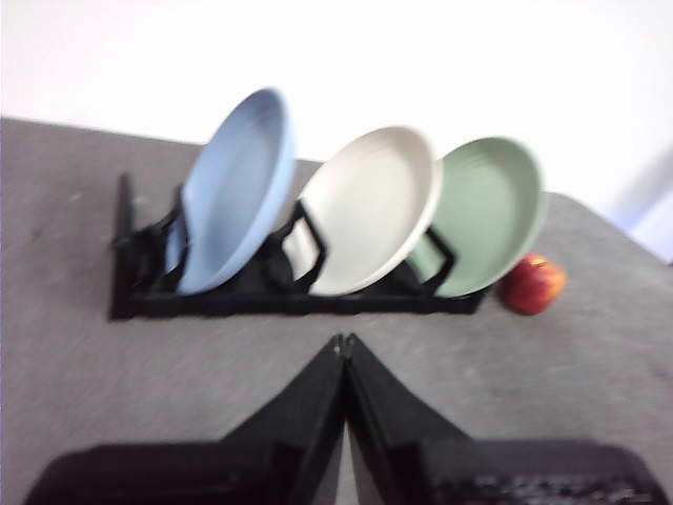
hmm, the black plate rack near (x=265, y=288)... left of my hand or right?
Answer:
left
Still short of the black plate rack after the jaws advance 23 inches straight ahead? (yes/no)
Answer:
no
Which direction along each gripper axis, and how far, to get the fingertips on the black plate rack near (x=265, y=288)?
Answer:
3.2 inches to the left, 5.3 inches down, 13.1 inches forward
